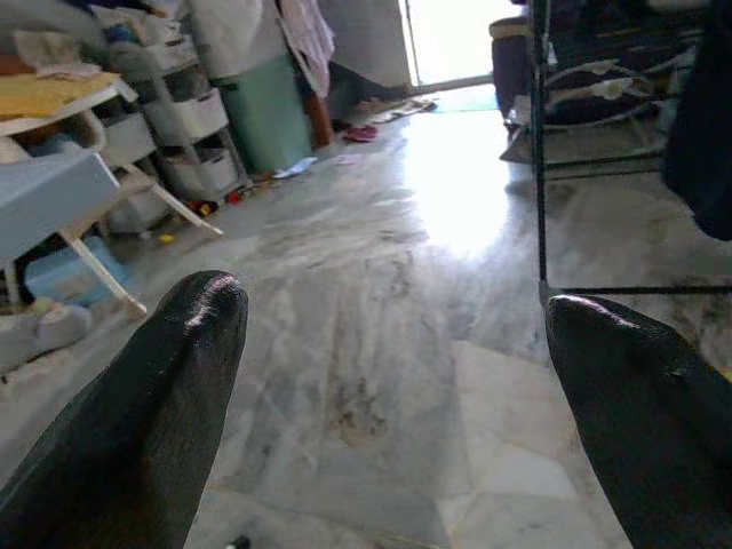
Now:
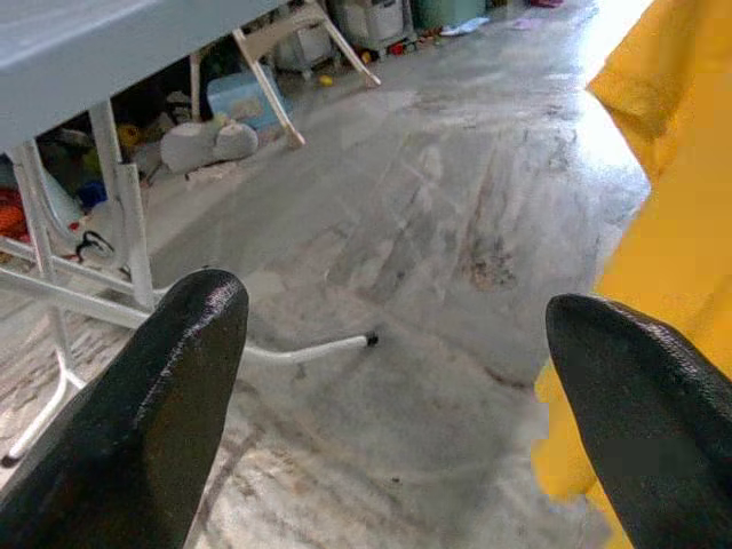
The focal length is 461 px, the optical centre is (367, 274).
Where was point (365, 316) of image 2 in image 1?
[233, 514]
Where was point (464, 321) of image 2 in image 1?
[342, 490]
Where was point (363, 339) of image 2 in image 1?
[231, 548]
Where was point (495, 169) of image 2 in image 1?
[345, 305]
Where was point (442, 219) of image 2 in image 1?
[301, 371]
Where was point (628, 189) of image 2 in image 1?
[467, 301]
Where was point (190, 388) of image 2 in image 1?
on the gripper
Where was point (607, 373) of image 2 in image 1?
on the gripper
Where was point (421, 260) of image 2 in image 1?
[286, 425]
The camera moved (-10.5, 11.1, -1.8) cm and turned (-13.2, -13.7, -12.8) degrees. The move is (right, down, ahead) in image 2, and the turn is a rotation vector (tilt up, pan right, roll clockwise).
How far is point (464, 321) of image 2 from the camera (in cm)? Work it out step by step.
In image 1: (342, 490)
Lens distortion: small
Corrected for the turn = (342, 490) rotated by (13.2, 13.7, 12.8) degrees = (417, 374)
Disparity in y = 374 − 321 = 53 px
Pixels from centre = 374 − 274 = 100 px
Depth = (focal length × move down − pixels from centre × move ahead) / disparity = (461 × 11.1 − 100 × (-1.8)) / 53 = (5117.1 − (-180)) / 53 = 5297.1 / 53 = 99.9 cm
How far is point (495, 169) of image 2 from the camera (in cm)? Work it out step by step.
In image 1: (345, 305)
Lens distortion: small
Corrected for the turn = (345, 305) rotated by (13.2, 13.7, 12.8) degrees = (462, 205)
Disparity in y = 205 − 169 = 36 px
Pixels from centre = 205 − 274 = -69 px
Depth = (focal length × move down − pixels from centre × move ahead) / disparity = (461 × 11.1 − (-69) × (-1.8)) / 36 = (5117.1 − 124.2) / 36 = 4992.9 / 36 = 138.7 cm
